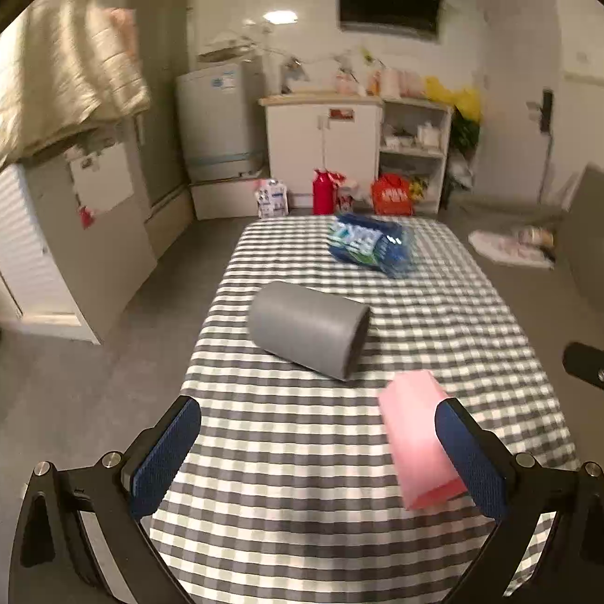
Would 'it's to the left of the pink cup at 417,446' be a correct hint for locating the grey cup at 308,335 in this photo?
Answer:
yes
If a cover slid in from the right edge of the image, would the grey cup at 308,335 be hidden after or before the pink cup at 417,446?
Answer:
after
